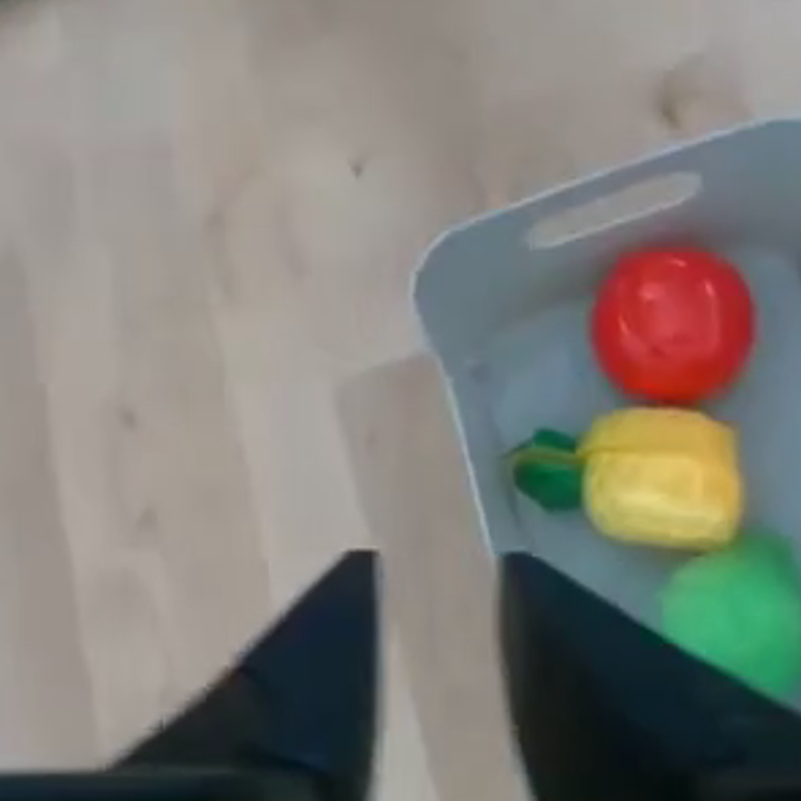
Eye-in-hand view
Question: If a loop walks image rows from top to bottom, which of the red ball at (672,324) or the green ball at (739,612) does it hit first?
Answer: the red ball

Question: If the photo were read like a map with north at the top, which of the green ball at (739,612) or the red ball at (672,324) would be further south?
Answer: the green ball

